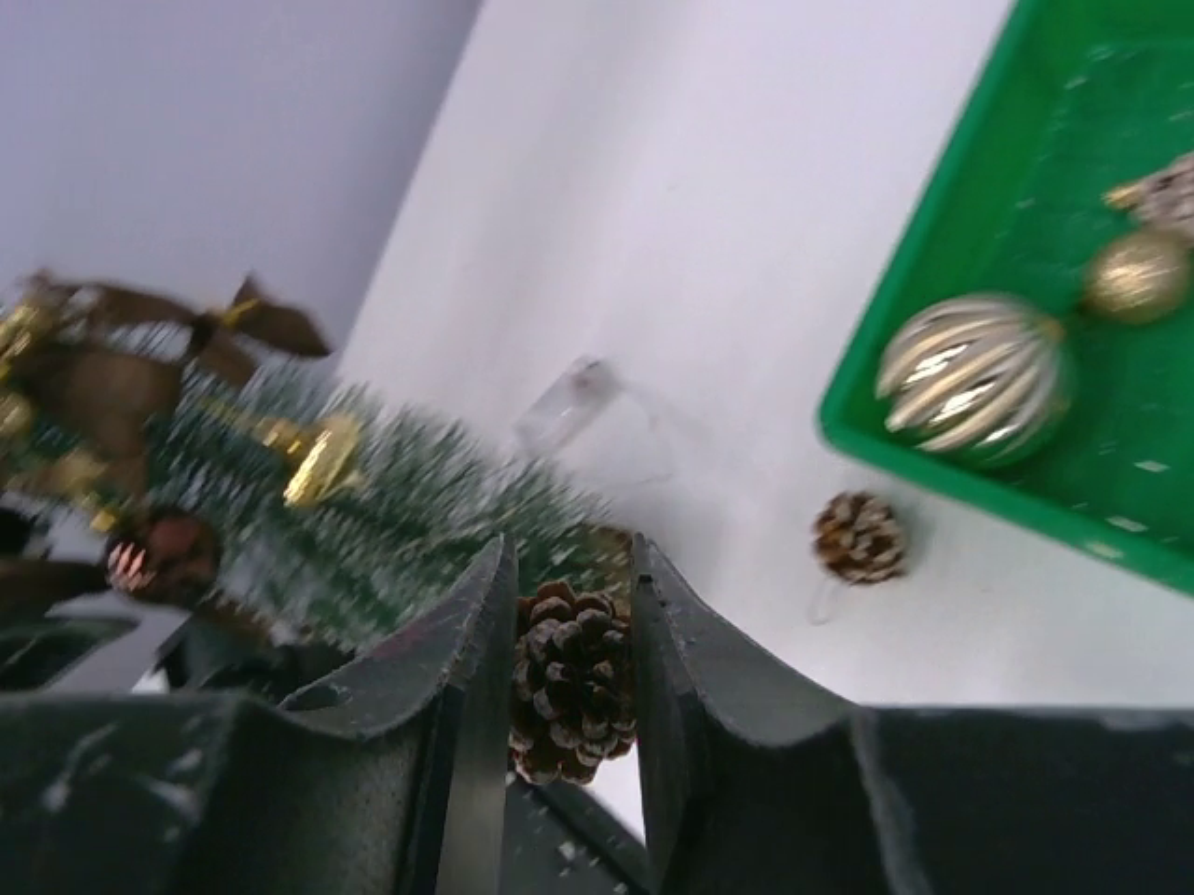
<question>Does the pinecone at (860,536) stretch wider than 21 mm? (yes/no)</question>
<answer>yes</answer>
